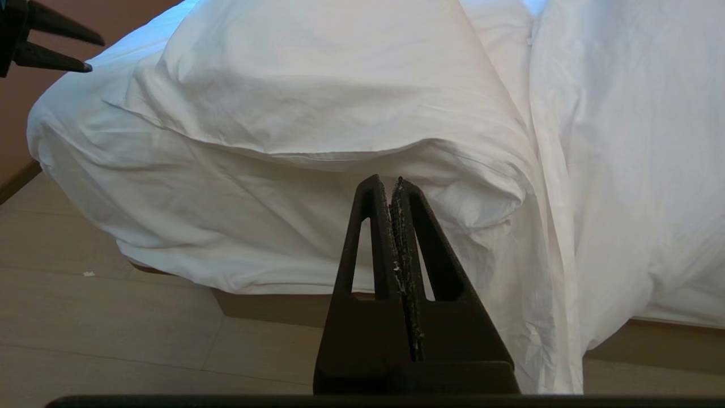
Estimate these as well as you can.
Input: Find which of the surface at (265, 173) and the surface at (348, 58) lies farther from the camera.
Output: The surface at (265, 173) is deeper.
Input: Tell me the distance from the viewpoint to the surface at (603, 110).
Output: Depth: 38.0 cm.
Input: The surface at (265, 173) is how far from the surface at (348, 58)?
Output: Looks like 18.9 cm.
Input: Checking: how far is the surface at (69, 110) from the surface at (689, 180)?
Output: Approximately 75.5 cm.
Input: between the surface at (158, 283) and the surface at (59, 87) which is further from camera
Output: The surface at (158, 283), by depth.
